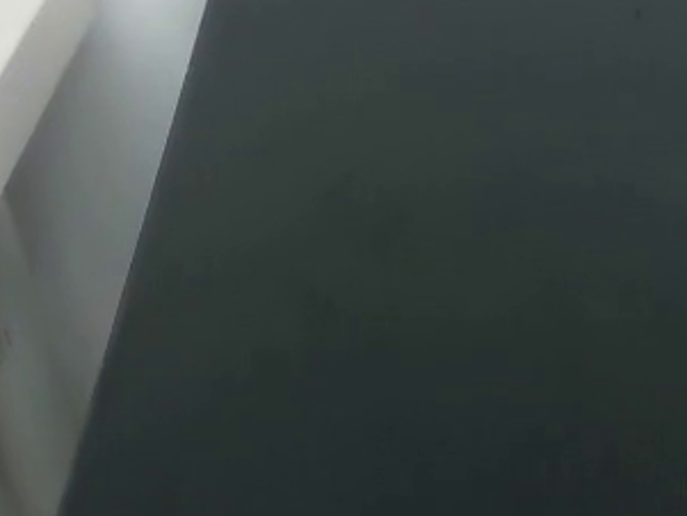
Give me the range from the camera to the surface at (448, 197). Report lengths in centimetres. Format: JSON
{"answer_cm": 48.7}
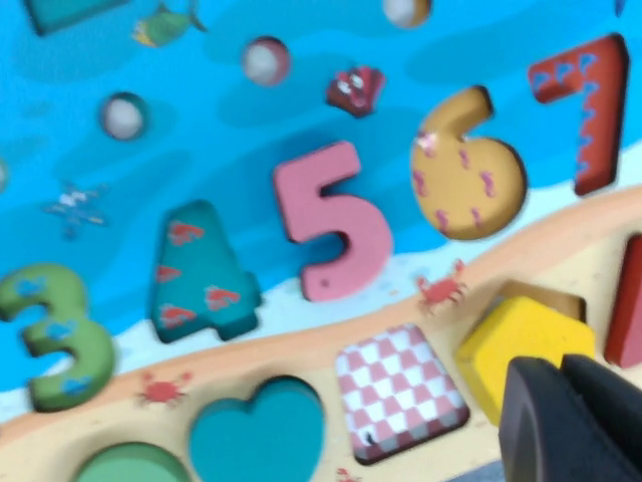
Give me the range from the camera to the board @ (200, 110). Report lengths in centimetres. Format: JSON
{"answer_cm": 16.7}
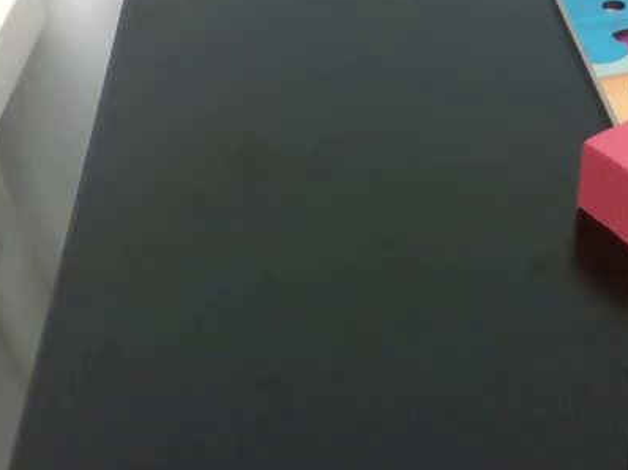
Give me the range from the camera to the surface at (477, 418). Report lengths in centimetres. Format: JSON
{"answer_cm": 33.4}
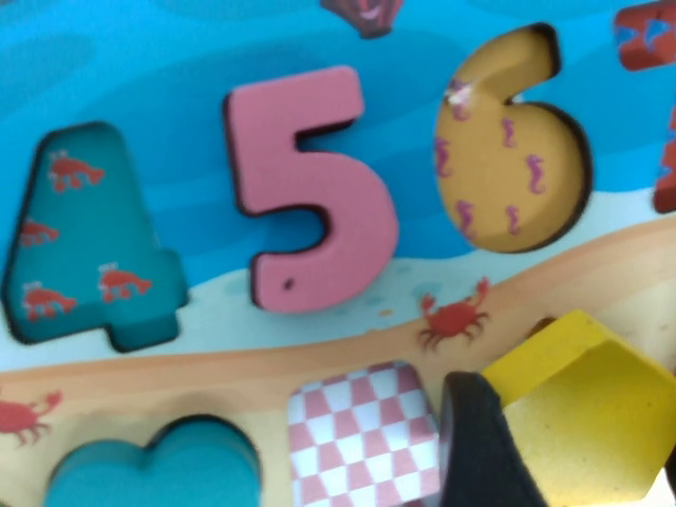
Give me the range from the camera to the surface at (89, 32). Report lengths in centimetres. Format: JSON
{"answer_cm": 10.9}
